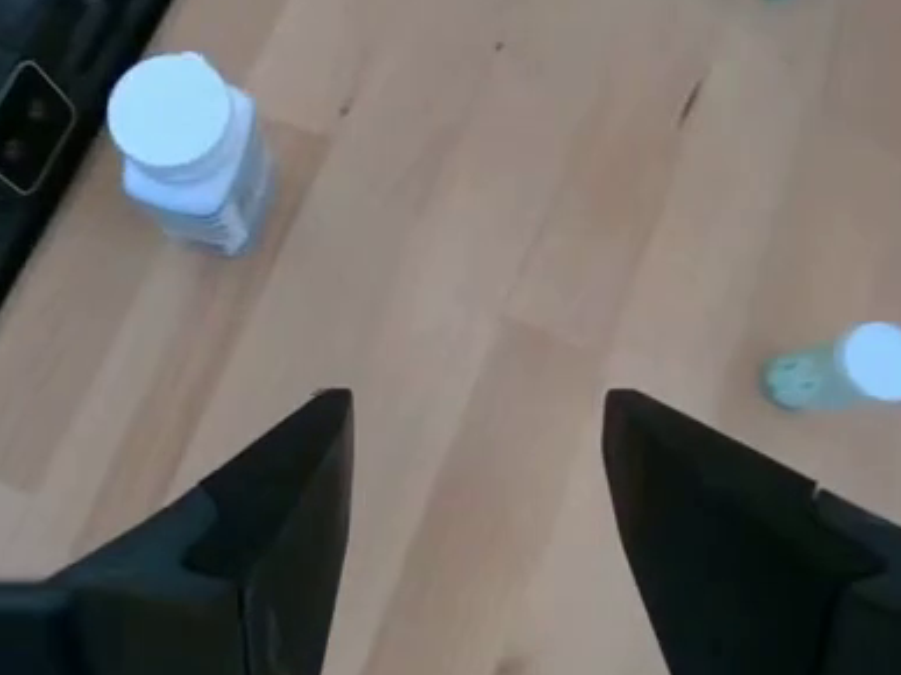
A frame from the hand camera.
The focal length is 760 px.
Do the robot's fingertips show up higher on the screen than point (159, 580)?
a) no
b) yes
b)
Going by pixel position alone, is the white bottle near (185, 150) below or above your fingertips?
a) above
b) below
a)
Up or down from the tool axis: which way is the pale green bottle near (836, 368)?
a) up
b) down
b)
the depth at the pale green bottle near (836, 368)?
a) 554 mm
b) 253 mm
b)
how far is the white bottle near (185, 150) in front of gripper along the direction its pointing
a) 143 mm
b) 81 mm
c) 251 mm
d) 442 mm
a)
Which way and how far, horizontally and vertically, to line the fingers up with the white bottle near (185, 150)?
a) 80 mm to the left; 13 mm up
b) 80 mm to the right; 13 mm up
a)
